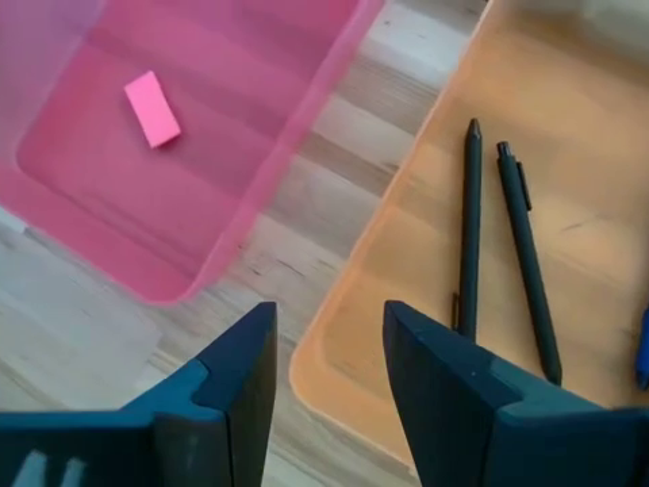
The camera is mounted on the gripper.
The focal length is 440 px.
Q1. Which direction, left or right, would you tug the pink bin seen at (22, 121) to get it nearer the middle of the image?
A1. right

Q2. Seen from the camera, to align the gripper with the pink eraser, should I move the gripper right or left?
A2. left

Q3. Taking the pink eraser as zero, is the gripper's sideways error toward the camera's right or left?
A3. right

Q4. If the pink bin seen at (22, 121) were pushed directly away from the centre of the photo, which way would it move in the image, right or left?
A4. left

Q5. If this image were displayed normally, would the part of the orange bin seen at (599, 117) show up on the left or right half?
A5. right

